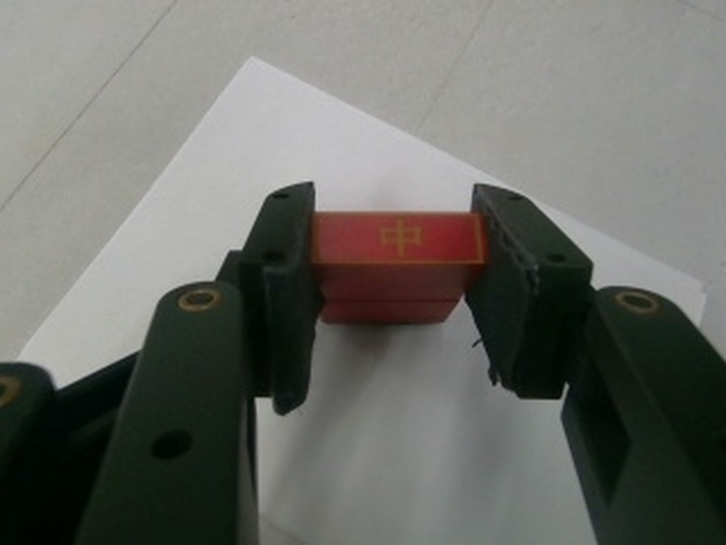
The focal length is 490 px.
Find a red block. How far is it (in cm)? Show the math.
Pixel: (395, 260)
Edge pixels: (314, 267), (482, 267)
Apparent span = 482 - 314 = 168 px
Real span ≈ 2.9 cm
Distance = focal length · real span / apparent span = 490 · 2.9 / 168 = 8.5 cm
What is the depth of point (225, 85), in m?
0.153
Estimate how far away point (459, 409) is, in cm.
12.6
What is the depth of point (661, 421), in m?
0.054
